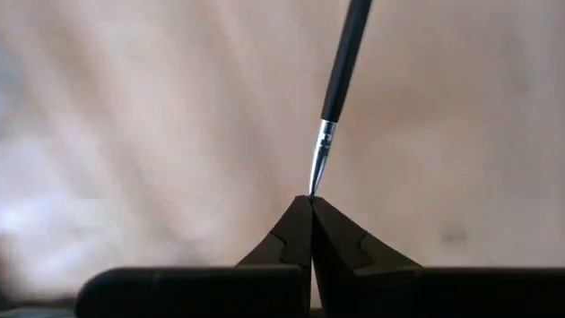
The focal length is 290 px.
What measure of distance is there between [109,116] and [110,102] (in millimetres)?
12

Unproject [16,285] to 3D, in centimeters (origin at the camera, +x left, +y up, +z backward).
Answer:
(37.1, -17.7, -40.2)

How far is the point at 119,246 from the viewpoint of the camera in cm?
28.0

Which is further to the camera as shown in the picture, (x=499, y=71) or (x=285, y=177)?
(x=285, y=177)

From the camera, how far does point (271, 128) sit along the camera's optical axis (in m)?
0.17

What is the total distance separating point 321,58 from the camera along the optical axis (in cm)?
14.9

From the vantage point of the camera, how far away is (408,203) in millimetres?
164

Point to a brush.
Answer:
(340, 79)

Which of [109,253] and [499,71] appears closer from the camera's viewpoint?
[499,71]

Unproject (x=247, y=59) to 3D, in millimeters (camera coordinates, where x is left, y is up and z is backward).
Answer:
(19, 56, -163)

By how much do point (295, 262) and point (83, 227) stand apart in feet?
1.02

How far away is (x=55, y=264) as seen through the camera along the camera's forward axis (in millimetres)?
342

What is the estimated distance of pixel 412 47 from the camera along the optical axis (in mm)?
134

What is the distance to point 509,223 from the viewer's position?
0.15 metres

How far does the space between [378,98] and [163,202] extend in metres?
0.18

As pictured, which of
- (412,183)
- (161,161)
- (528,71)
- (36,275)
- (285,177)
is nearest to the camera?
(528,71)

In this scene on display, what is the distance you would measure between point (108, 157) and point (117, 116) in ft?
0.14

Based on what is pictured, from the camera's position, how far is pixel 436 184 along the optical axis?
15.4cm
